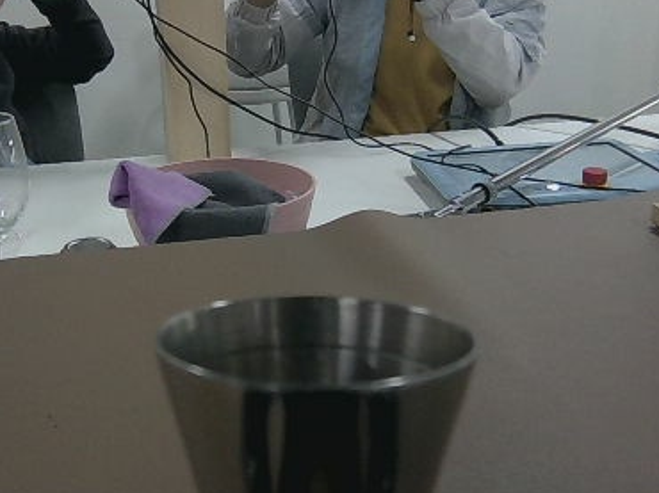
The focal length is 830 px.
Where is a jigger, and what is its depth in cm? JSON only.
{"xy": [316, 404], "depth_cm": 13.2}
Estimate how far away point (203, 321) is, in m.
0.174
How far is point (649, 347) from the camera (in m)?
0.470
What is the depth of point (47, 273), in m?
0.599
